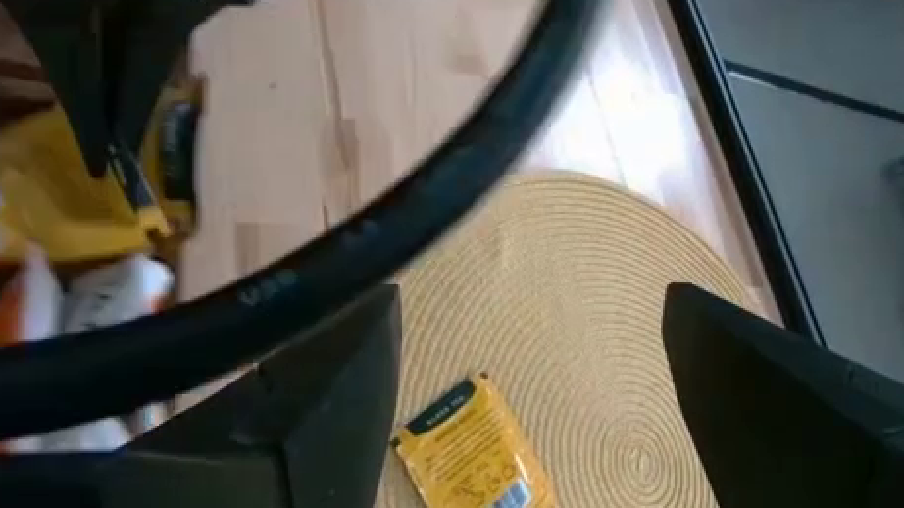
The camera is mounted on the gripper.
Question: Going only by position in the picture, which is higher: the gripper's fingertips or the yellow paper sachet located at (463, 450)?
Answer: In the picture, the gripper's fingertips appear higher than the yellow paper sachet located at (463, 450).

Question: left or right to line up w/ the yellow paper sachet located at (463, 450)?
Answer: Left, as far as I can tell.

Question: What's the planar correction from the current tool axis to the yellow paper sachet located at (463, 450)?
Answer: You'd move 21 millimetres to the left and 155 millimetres down.

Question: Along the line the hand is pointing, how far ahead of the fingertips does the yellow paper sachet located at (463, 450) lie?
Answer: 146 millimetres more.

